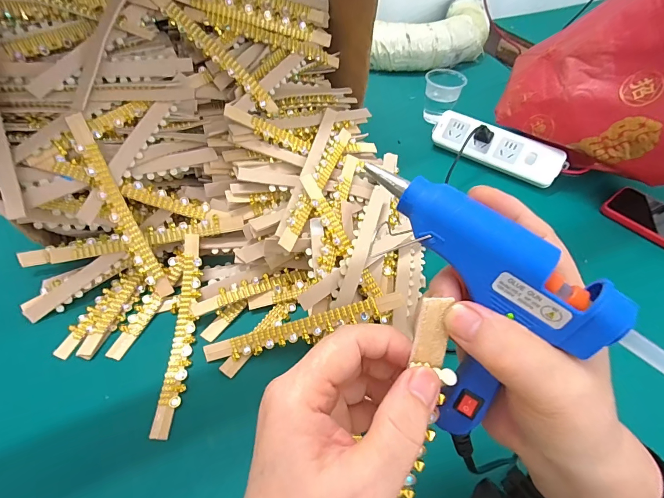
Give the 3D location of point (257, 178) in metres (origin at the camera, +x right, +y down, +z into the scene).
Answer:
(-0.084, -0.080, 0.399)

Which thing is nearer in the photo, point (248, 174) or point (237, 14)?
point (248, 174)

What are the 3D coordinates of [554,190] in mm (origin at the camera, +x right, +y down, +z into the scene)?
(324, -86, 515)

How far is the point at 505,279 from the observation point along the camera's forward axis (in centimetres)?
14.7

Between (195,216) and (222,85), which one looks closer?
(195,216)

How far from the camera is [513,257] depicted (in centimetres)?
14.6

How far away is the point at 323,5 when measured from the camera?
1.620 ft

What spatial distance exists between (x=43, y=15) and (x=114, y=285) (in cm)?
29.1

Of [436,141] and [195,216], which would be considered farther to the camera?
[436,141]

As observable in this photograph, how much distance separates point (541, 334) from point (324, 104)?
1.365 feet

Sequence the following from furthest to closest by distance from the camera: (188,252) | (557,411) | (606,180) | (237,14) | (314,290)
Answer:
1. (606,180)
2. (237,14)
3. (188,252)
4. (314,290)
5. (557,411)

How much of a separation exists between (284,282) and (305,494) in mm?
272

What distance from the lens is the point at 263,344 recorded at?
345 mm

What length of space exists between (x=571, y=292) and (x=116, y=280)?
0.429 meters

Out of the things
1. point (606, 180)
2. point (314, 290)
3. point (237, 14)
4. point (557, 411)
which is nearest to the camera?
point (557, 411)

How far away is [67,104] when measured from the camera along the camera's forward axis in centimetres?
36.8

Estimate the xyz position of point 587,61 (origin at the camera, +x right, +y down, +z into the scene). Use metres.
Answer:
(0.321, -0.236, 0.444)

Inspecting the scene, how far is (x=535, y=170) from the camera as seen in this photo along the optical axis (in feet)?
1.685

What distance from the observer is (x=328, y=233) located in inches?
14.93

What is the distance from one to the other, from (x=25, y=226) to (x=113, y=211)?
0.341 feet

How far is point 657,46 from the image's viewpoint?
1.291 feet

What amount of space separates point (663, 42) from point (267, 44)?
454 millimetres

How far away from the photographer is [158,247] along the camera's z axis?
0.406 meters
